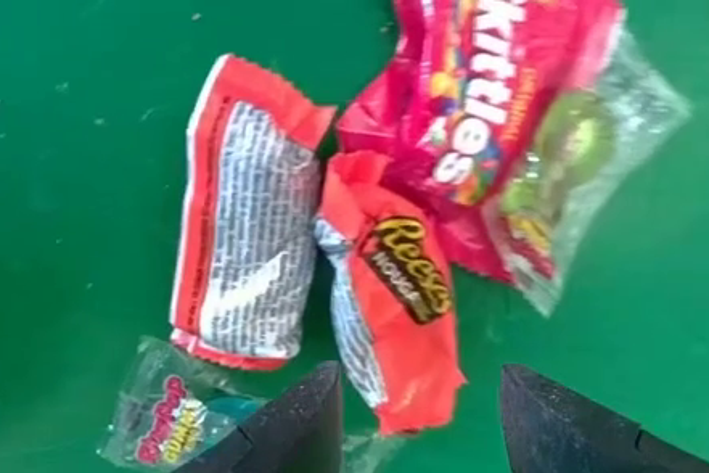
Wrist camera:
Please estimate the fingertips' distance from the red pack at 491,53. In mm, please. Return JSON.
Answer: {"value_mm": 86}
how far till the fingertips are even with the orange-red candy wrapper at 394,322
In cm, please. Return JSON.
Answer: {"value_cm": 2.6}
